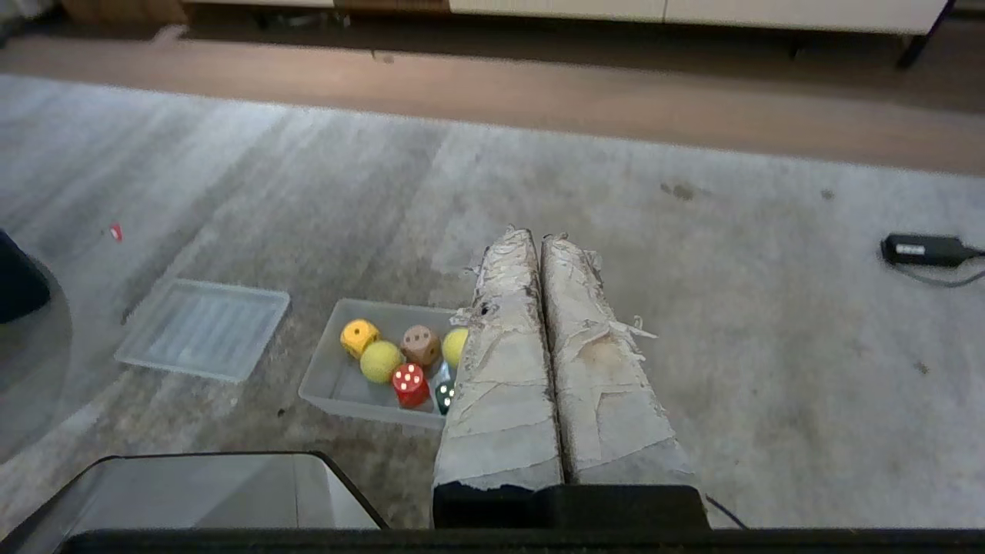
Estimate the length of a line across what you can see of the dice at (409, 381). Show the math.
Physical size ≈ 7.0 cm
Endpoints: (403, 365), (418, 406)
Size in pixels = √((418 − 403)² + (406 − 365)²) = 44 px
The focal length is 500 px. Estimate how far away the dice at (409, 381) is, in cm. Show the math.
Distance = focal length × physical size ÷ size in pixels = 500 × 7.0 ÷ 44 = 79.5 cm
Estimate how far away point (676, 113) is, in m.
1.206
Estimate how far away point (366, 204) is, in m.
1.090
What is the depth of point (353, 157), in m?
1.199
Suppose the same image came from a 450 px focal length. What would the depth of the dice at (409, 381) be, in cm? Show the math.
Distance = focal length × physical size ÷ size in pixels = 450 × 7.0 ÷ 44 = 71.6 cm
